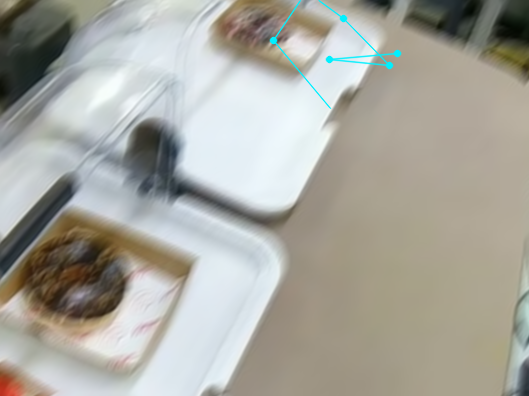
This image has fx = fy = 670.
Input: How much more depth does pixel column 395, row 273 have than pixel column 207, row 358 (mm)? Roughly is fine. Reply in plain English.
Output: Roughly 129 millimetres.
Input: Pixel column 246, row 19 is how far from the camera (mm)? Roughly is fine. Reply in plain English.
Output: 907 millimetres from the camera.
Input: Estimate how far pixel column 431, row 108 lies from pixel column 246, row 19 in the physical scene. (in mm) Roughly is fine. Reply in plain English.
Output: It comes to 289 millimetres.
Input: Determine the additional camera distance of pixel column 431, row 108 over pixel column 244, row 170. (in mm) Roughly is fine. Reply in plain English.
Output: It's 192 millimetres farther away.
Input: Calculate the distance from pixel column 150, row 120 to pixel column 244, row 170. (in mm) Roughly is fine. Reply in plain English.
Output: I'd say 136 millimetres.
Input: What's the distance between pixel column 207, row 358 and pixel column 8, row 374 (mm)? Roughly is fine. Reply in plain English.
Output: Around 172 millimetres.
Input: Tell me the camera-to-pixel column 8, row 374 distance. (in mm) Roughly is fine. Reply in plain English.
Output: That's 500 millimetres.
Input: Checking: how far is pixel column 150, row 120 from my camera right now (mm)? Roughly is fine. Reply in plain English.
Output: 648 millimetres.
